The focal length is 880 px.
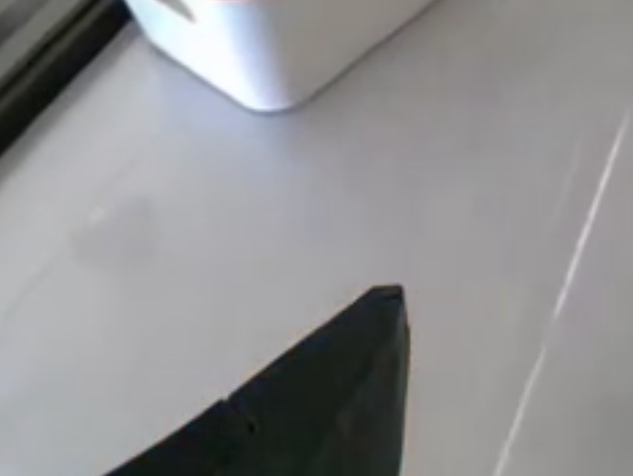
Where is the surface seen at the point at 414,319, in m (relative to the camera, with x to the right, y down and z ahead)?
(0.043, 0.035, 0.379)

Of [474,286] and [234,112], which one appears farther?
[234,112]

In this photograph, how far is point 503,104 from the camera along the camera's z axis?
44.2 cm

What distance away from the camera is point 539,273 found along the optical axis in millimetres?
379

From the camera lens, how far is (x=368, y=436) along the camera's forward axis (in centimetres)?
8.3

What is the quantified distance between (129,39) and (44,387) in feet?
0.715

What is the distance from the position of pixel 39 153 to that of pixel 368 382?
0.430 m

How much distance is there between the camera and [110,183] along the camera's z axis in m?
0.461

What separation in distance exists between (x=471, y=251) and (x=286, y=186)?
0.100m

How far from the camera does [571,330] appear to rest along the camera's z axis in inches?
14.14

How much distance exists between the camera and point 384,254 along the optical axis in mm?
401

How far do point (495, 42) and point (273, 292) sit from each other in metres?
0.187

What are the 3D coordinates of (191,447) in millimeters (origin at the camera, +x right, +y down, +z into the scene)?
(-9, 15, 70)

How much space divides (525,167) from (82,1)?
278mm

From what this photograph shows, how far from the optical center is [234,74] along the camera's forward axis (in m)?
0.451

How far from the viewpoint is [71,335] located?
16.11 inches

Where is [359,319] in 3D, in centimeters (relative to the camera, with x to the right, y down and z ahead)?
(0.5, 0.9, 9.6)

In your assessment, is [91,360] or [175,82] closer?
[91,360]

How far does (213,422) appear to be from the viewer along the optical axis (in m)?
0.074

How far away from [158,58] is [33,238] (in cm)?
12.6
